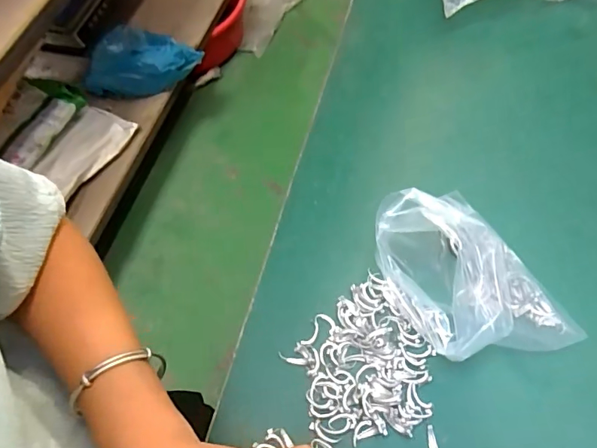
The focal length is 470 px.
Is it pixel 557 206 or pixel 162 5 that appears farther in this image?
pixel 162 5

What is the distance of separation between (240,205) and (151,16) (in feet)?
1.912

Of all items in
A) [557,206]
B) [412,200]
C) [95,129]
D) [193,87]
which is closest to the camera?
[412,200]

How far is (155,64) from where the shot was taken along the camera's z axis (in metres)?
1.152

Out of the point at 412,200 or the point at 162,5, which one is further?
the point at 162,5

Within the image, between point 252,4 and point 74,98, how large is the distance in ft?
2.466

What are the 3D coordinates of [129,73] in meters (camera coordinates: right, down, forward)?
(-0.410, -0.364, 1.168)

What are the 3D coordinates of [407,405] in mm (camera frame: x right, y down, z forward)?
(74, 124, 312)

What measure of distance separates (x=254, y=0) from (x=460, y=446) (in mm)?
1622

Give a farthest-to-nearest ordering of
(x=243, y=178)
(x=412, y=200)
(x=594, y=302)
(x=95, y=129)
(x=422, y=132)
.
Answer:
(x=243, y=178)
(x=95, y=129)
(x=422, y=132)
(x=594, y=302)
(x=412, y=200)

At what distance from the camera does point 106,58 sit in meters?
1.199

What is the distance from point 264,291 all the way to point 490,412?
18.5 centimetres

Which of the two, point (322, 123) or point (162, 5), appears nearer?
point (322, 123)

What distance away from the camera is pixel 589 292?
1.143 feet

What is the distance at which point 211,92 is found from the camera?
1.509 meters

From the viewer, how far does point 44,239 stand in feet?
1.038

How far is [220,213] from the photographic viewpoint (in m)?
1.314

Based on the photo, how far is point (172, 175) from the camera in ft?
4.398

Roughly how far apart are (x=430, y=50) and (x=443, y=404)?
346 millimetres

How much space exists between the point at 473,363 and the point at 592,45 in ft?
1.156

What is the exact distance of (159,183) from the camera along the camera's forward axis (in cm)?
133.5

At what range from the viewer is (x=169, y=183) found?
4.371ft

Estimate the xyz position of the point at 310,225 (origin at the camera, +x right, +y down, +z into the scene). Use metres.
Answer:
(0.010, 0.002, 0.396)
